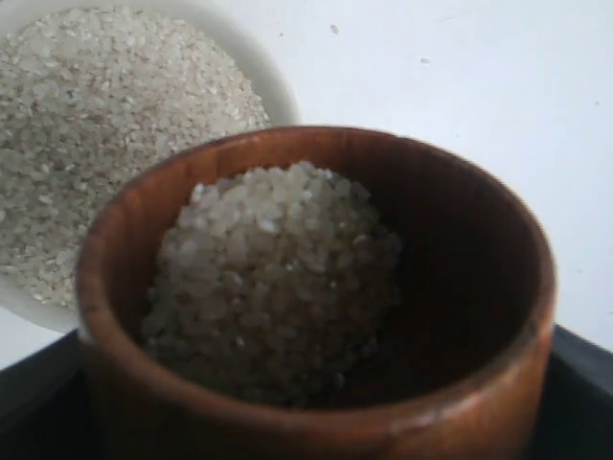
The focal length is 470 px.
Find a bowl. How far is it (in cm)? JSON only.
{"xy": [465, 235], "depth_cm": 10.0}
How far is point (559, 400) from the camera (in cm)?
7.7
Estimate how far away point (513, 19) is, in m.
0.263
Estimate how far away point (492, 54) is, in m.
0.260
